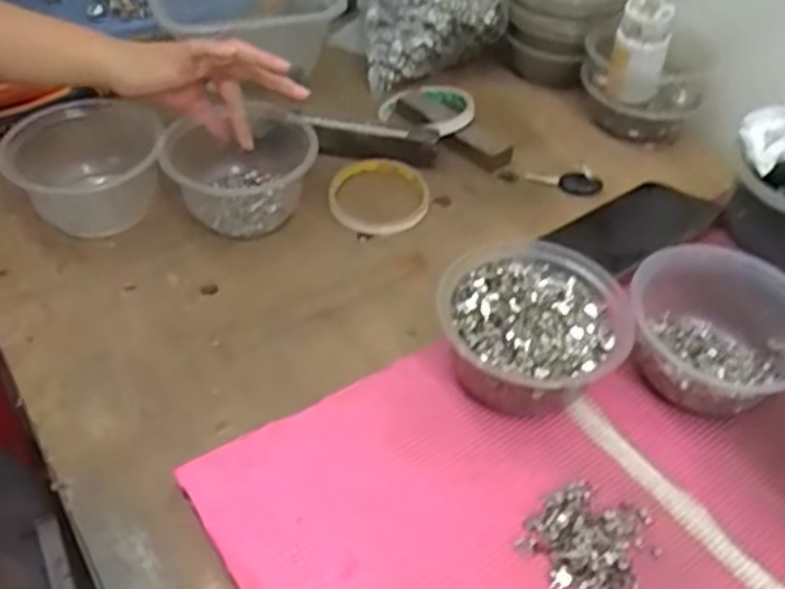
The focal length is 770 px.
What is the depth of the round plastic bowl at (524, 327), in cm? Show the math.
Edges: (441, 325), (635, 326)
Actual size: about 12.3 cm
Apparent size = sqrt((635 - 441)^2 + (326 - 325)^2) = 194 px
Distance from the camera = focal length * actual size / apparent size = 770 * 12.3 / 194 = 48.8 cm
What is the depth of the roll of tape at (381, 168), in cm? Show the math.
Edges: (328, 197), (430, 197)
Actual size: about 8.5 cm
Apparent size = 430 - 328 = 102 px
Distance from the camera = focal length * actual size / apparent size = 770 * 8.5 / 102 = 64.2 cm
